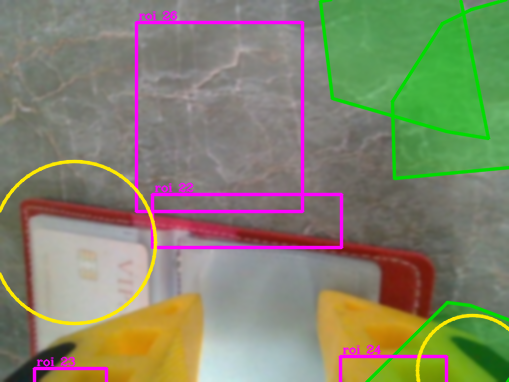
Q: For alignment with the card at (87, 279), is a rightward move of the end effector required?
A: no
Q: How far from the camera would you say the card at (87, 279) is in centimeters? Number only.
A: 12.1
